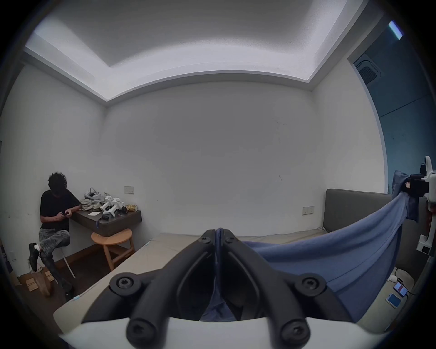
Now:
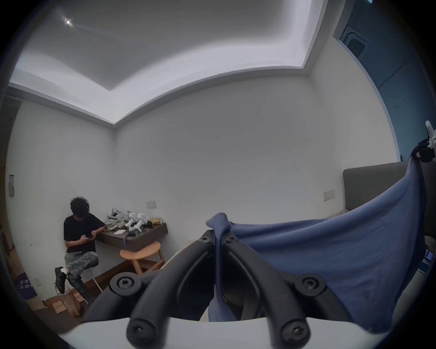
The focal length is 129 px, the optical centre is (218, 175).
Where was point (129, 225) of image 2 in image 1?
[104, 208]
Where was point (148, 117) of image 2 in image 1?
[142, 100]
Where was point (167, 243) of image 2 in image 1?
[140, 231]
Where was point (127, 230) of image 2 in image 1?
[101, 213]
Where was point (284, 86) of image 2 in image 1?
[285, 95]
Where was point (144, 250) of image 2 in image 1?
[116, 236]
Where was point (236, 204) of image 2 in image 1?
[213, 204]
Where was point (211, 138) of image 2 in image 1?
[200, 132]
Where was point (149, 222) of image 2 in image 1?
[124, 208]
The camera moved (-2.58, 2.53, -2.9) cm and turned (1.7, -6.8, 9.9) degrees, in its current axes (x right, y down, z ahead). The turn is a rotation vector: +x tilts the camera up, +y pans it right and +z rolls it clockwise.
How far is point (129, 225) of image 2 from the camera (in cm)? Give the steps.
Same point in image 1: (104, 208)
Lens distortion: too large to triangulate
Depth by eye ≈ 122.2 cm
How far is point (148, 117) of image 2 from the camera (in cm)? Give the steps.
Same point in image 1: (142, 100)
Lens distortion: too large to triangulate
Depth by eye ≈ 162.8 cm
